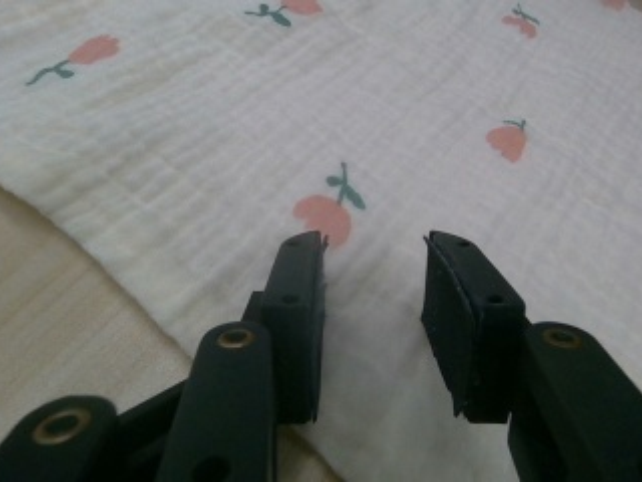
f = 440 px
Judging from the image, how far is the spot at pixel (x=360, y=189) from the cloth at (x=510, y=99)?
1) 87 millimeters 2) 46 millimeters
1
What's the camera's distance to the cloth at (x=510, y=99)?
1) 839 millimeters 2) 177 millimeters 3) 385 millimeters 4) 81 millimeters
2
What's nearer the camera in this picture, the spot at pixel (x=217, y=203) or the spot at pixel (x=600, y=77)?
1) the spot at pixel (x=217, y=203) 2) the spot at pixel (x=600, y=77)
1
Report the depth value at the spot at pixel (x=221, y=67).
1) 314 millimeters 2) 155 millimeters
2
Measure the straight-line distance from the spot at pixel (x=233, y=346) to the spot at pixel (x=217, y=203).
1) 67 millimeters 2) 15 millimeters 3) 141 millimeters 4) 32 millimeters
1
Report the depth value at the spot at pixel (x=233, y=346).
1) 66 millimeters 2) 34 millimeters
1
the depth at the spot at pixel (x=410, y=85)?
1) 445 millimeters 2) 104 millimeters 3) 274 millimeters 4) 169 millimeters
4
From the camera, how far is the spot at pixel (x=360, y=189)?
1) 289 millimeters 2) 604 millimeters 3) 1263 millimeters 4) 138 millimeters
4
